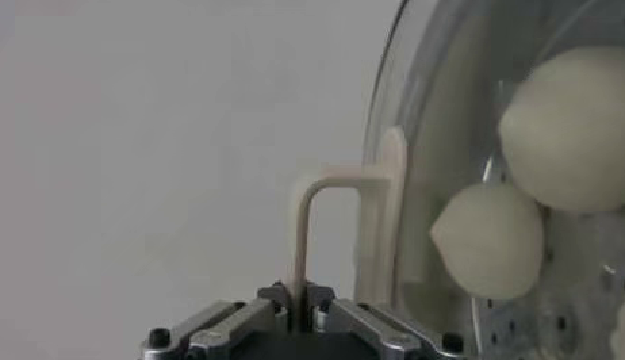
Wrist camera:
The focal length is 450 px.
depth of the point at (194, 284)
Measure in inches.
18.8 in, roughly.

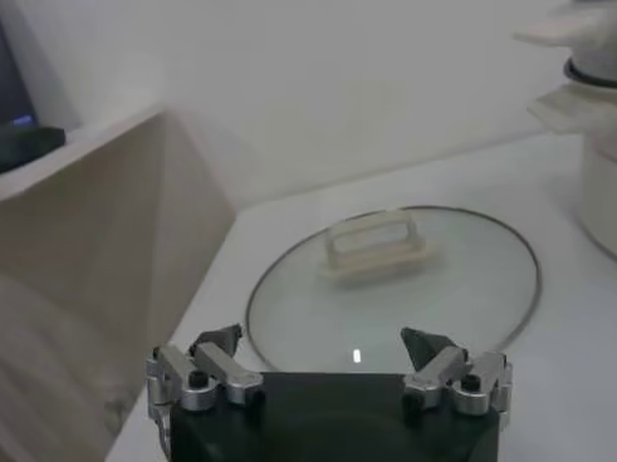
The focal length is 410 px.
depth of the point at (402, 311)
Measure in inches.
14.1 in, roughly.

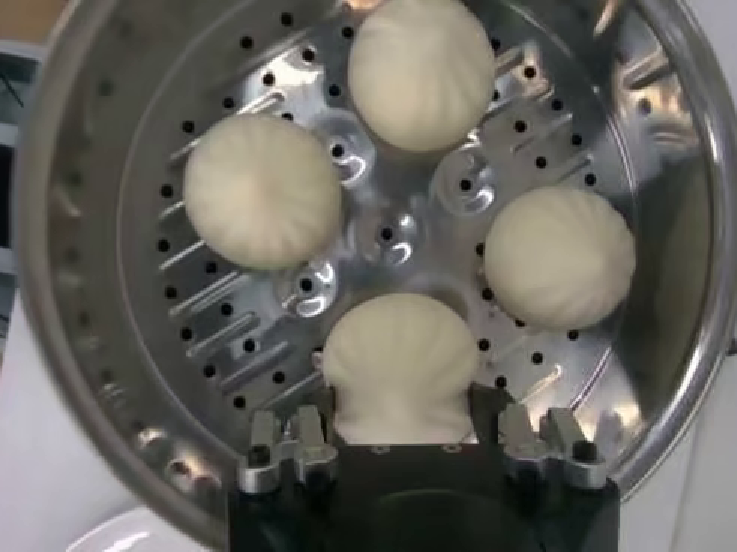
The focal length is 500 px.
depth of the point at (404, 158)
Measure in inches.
10.5 in, roughly.

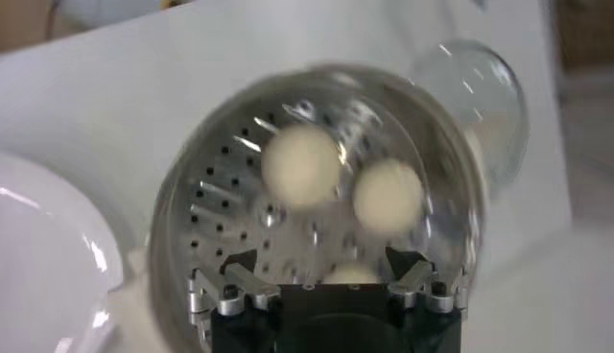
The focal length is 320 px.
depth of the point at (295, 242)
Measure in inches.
12.8 in, roughly.

